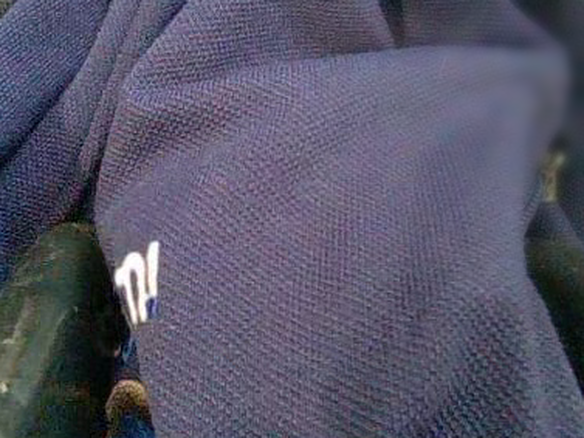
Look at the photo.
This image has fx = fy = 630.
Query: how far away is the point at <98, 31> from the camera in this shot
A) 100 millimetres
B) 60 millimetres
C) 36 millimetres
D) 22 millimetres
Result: A)
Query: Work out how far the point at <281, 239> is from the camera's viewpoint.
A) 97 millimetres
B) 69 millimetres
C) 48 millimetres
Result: B)
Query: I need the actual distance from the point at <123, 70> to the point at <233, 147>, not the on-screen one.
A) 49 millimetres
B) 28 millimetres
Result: B)
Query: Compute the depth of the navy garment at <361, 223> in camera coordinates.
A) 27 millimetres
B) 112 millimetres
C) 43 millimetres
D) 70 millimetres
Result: D)
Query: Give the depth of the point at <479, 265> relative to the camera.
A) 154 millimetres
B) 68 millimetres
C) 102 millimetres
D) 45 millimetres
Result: B)
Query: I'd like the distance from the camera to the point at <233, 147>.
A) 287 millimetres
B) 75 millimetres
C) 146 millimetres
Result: B)
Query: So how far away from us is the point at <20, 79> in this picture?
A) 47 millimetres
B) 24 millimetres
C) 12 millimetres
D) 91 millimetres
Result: D)
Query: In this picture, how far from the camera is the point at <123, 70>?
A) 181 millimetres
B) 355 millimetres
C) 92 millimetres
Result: C)
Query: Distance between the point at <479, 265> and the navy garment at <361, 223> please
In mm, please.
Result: 13 millimetres
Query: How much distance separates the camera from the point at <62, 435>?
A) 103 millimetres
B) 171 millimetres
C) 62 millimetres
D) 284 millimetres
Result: C)
